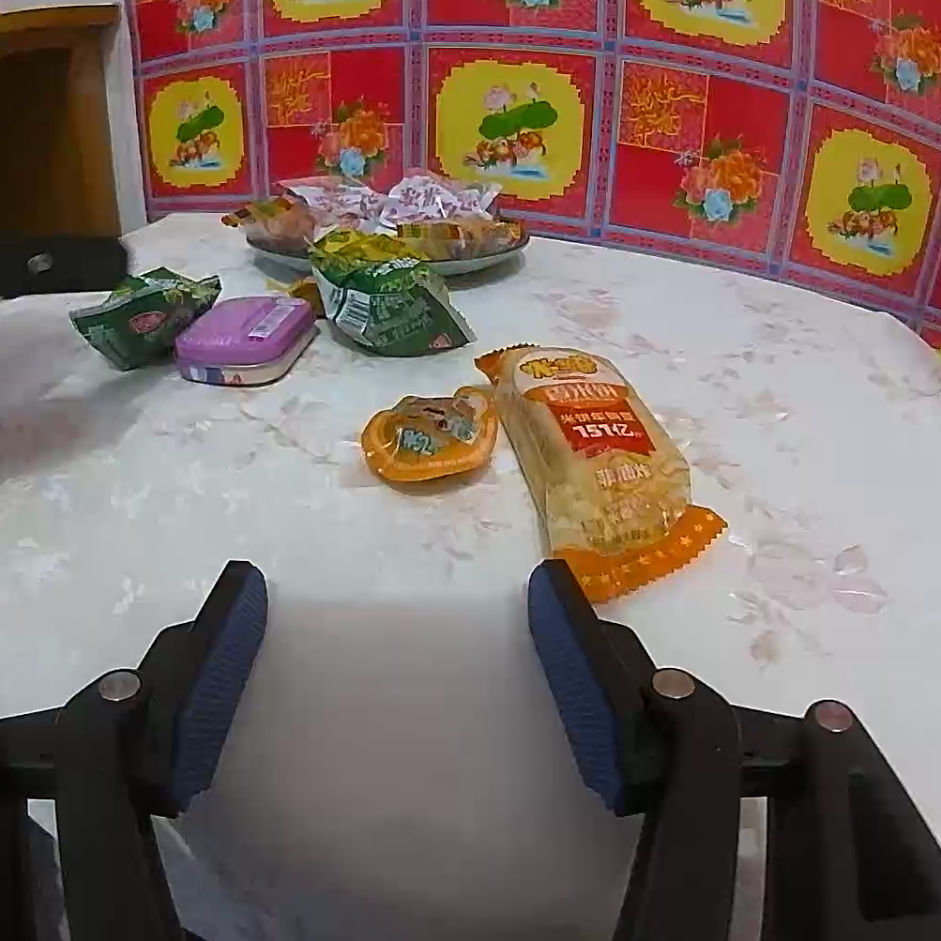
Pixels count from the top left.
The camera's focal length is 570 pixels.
is there a purple tin here
Yes

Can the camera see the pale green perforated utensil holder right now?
No

Find a round orange snack and give the pixel.
<428, 437>

Can you see a long orange packet?
Yes

